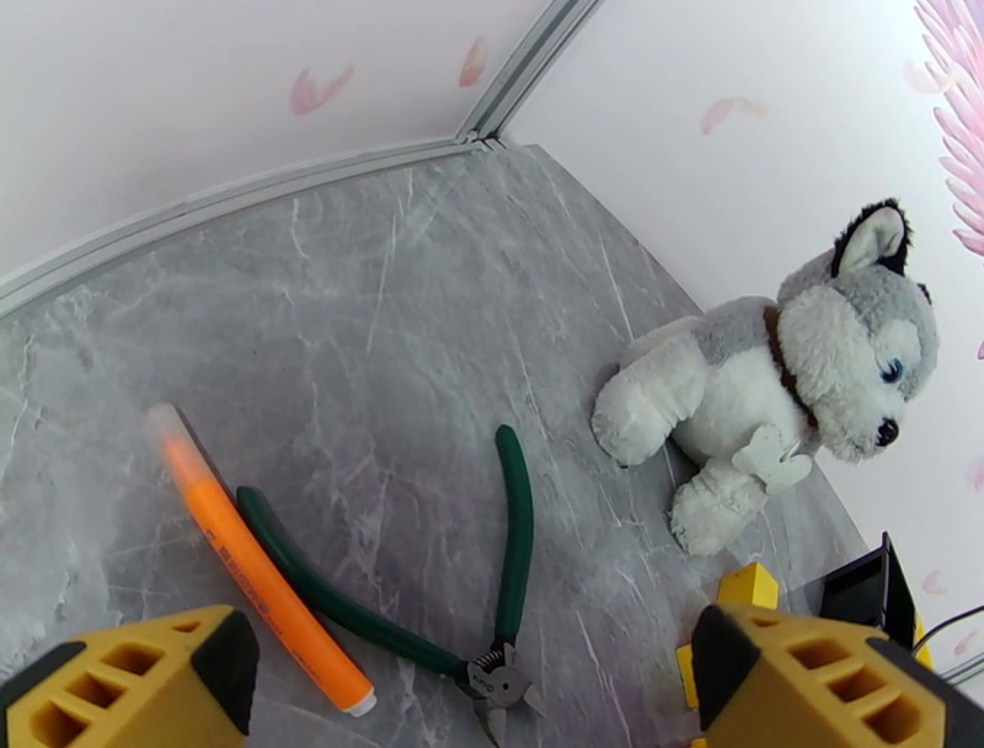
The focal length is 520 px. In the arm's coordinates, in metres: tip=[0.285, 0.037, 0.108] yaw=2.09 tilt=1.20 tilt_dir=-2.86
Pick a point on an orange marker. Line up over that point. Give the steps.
Orange marker: pixel (258, 555)
Going straight down, the gripper lands at: (342, 667)
Gap right in the image ≈ -0.033 m
Gap up in the image ≈ 0.034 m
Image right, in the arm's axes = (cos(yaw), sin(yaw)) = (cos(2.09), sin(2.09)) = (-0.496, 0.868)
Image up, in the arm's axes = (-sin(yaw), cos(yaw)) = (-0.868, -0.496)
Move = gap right × image right + gap up × image up = -0.033 × (-0.496, 0.868) + 0.034 × (-0.868, -0.496) = (-0.013, -0.046) m
Goal = tip + move = (0.285, 0.037) + (-0.013, -0.046) = (0.272, -0.009) m
Length of the move = √((-0.013)² + (-0.046)²) = 0.048 m
Lined up before moving (within 0.02 m)? 0.048 ≥ 0.02, so no
